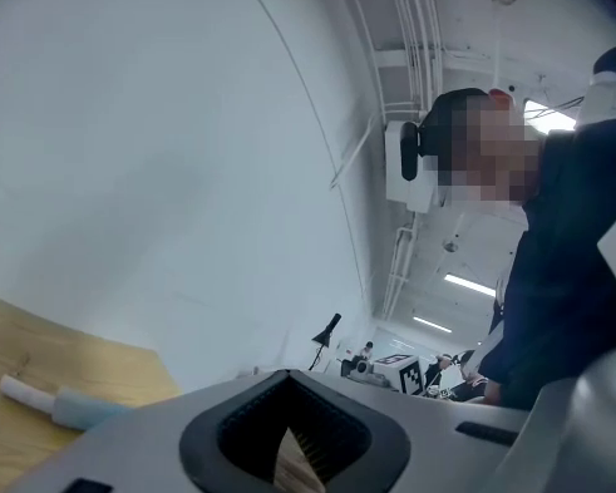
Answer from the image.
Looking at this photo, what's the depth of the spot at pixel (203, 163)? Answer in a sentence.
The spot at pixel (203, 163) appears at a camera distance of 56.7 centimetres.
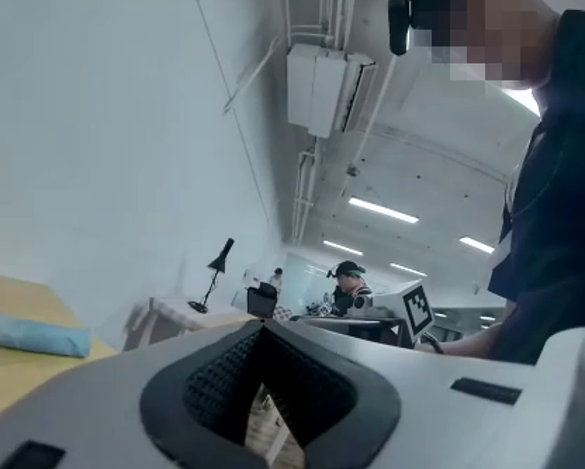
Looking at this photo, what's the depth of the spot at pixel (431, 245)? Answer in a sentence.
The spot at pixel (431, 245) appears at a camera distance of 571.9 centimetres.
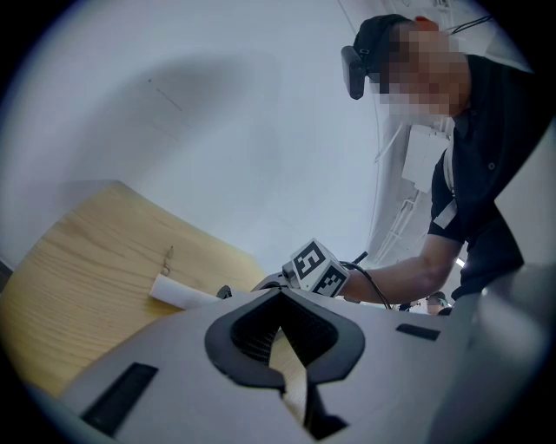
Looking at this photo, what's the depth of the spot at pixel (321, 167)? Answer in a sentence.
The spot at pixel (321, 167) appears at a camera distance of 65.8 centimetres.
